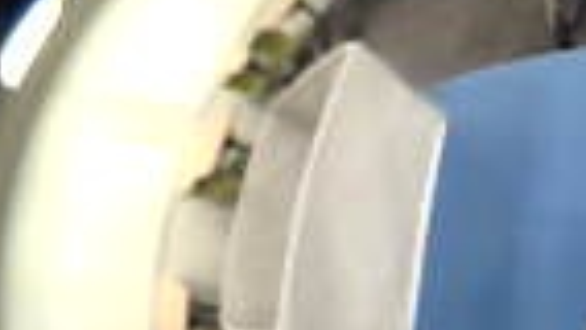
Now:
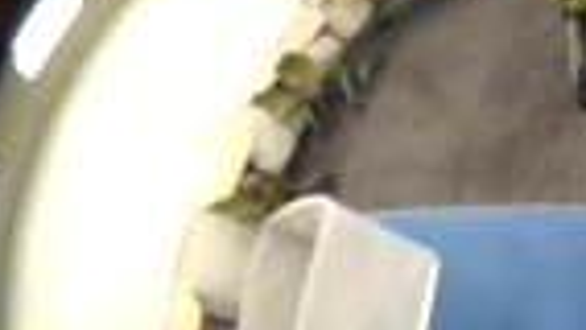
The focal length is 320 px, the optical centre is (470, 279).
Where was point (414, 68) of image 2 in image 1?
[390, 31]
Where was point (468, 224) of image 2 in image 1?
[470, 87]
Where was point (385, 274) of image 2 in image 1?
[399, 107]
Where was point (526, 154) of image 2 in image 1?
hidden
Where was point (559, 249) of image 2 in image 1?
[559, 83]
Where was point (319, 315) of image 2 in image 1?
[335, 135]
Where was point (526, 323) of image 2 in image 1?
[536, 146]
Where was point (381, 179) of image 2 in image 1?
hidden
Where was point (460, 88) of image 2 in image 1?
[437, 46]
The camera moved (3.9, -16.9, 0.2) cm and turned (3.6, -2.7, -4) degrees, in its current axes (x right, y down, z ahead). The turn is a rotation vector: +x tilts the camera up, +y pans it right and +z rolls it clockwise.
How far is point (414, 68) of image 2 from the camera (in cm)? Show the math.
Same point in image 1: (390, 31)
Lens distortion: too large to triangulate
Depth ≈ 219.3 cm
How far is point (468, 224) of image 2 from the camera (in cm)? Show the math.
Same point in image 1: (470, 87)
Lens distortion: too large to triangulate
Depth ≈ 41.4 cm
